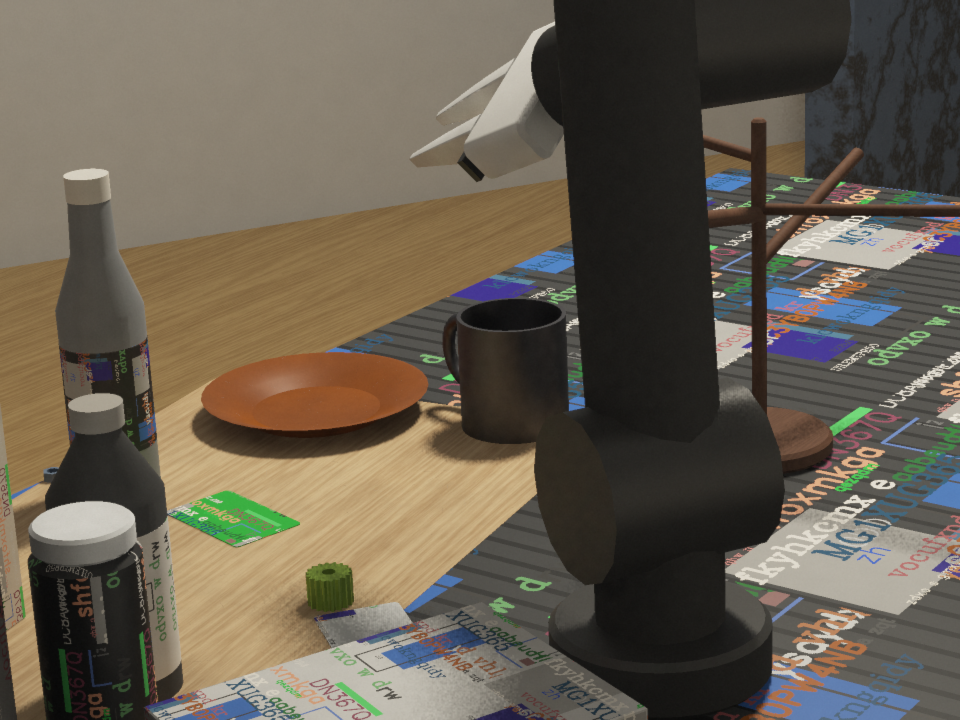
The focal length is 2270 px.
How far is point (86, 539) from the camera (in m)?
1.172
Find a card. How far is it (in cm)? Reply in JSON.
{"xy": [232, 518], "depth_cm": 153.6}
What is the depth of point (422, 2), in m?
4.811
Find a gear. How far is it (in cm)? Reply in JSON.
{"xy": [329, 587], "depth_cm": 138.8}
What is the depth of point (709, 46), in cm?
120.1
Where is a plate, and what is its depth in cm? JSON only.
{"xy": [314, 393], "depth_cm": 175.4}
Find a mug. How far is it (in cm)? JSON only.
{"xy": [508, 367], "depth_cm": 162.6}
